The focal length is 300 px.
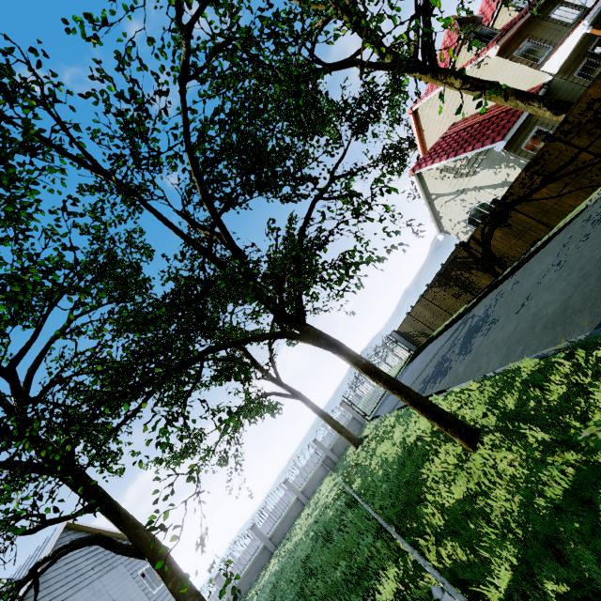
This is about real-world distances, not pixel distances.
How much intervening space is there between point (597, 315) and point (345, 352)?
451cm

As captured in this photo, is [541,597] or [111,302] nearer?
[541,597]

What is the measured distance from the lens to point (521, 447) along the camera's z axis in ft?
14.5

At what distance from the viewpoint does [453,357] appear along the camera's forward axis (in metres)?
12.4

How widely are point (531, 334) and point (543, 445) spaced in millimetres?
4100

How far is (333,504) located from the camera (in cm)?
1238

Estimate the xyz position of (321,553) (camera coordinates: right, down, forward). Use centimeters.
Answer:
(68, 814, 966)

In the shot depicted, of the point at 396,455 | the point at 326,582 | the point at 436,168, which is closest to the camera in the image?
the point at 326,582

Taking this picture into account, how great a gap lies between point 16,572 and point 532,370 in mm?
22152

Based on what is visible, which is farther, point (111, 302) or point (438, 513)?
point (111, 302)

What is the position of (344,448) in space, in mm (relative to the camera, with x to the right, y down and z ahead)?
(3206, 10859, 22062)

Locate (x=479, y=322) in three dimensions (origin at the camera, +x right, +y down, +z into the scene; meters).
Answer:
(7.29, 0.90, 12.24)

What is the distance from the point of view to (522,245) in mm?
12695

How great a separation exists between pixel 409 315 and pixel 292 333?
1786cm

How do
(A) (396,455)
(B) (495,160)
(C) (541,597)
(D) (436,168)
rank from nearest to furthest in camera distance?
(C) (541,597)
(A) (396,455)
(B) (495,160)
(D) (436,168)

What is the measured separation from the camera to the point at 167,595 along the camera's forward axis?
16.2 m

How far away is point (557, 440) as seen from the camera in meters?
4.11

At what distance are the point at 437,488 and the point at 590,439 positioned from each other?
3.30 metres

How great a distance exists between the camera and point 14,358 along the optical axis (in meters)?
4.21

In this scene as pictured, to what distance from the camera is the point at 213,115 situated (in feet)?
26.8

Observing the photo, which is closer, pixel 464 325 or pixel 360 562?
pixel 360 562

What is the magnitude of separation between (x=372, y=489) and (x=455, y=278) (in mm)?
11794

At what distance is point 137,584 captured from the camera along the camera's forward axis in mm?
15328
